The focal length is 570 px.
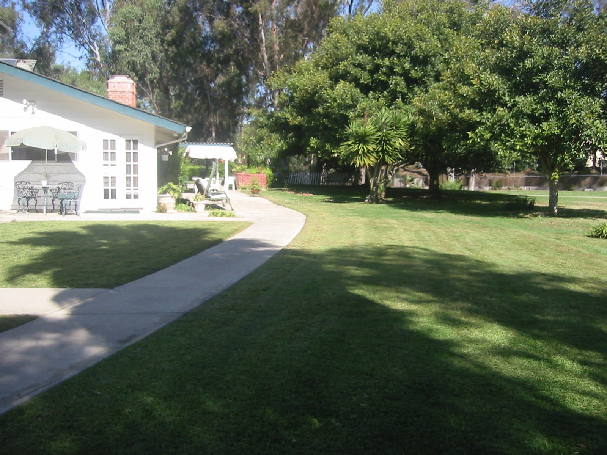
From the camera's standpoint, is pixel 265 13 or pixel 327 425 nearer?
pixel 327 425

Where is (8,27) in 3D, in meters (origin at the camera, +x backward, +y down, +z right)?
(-43.44, -15.21, -22.39)

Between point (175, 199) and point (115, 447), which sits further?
point (175, 199)

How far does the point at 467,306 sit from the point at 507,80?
43.2 feet

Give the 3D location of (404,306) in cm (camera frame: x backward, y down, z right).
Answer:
(-661, 91, 117)

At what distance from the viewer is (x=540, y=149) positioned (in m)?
18.3

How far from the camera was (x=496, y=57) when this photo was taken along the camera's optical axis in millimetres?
17906

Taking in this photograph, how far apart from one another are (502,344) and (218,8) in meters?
38.2

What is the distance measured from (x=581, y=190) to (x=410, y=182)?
13687 mm

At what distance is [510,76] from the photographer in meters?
17.9

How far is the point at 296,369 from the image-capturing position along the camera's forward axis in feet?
15.0

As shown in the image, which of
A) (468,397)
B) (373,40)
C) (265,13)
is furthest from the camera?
(265,13)

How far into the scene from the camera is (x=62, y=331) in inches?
216

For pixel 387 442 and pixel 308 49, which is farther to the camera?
pixel 308 49

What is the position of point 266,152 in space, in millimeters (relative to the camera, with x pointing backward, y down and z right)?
(-34469, -4519, -2254)

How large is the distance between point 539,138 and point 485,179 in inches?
1347

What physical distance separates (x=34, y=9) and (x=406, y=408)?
4859cm

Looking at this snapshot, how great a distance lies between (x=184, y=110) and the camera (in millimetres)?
48625

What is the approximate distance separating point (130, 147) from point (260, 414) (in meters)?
15.1

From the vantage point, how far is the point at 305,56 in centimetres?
3978

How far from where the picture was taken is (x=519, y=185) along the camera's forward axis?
160ft

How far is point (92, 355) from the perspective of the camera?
15.8 feet

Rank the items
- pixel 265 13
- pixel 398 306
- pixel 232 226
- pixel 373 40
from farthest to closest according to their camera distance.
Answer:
1. pixel 265 13
2. pixel 373 40
3. pixel 232 226
4. pixel 398 306
